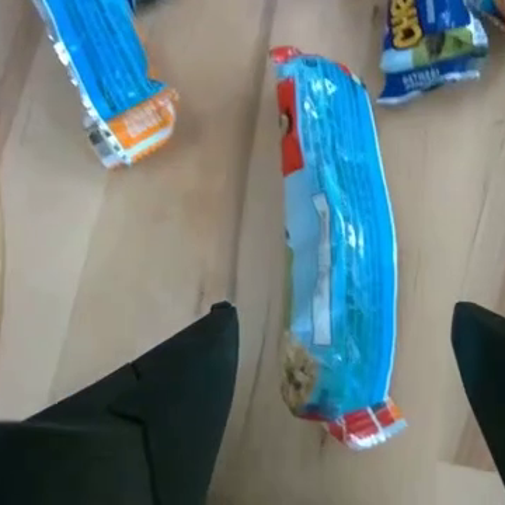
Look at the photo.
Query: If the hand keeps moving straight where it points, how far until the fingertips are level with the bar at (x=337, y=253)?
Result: 2.9 cm
